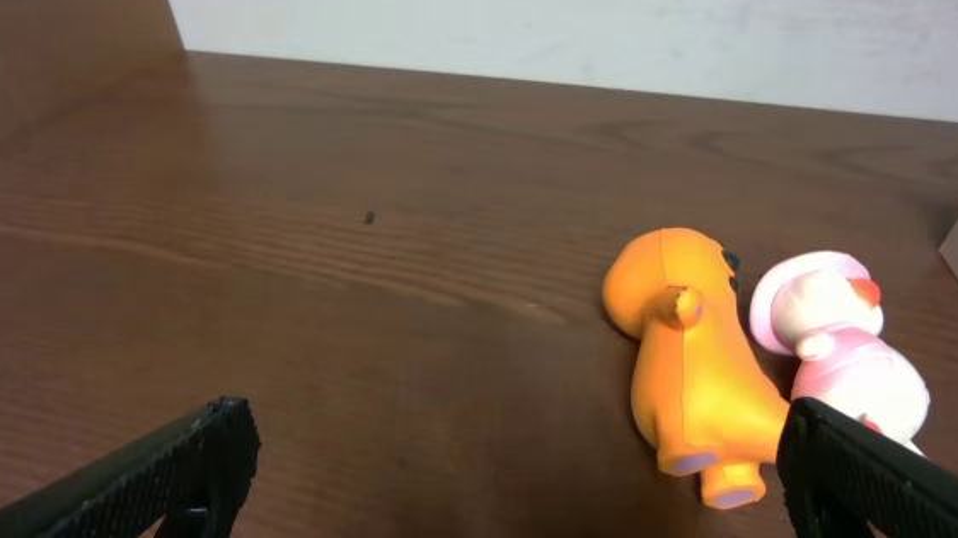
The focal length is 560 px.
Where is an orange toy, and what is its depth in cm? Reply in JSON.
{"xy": [711, 409], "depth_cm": 22.3}
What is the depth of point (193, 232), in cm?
39.0
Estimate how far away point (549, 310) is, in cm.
33.3
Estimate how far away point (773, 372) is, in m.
0.30
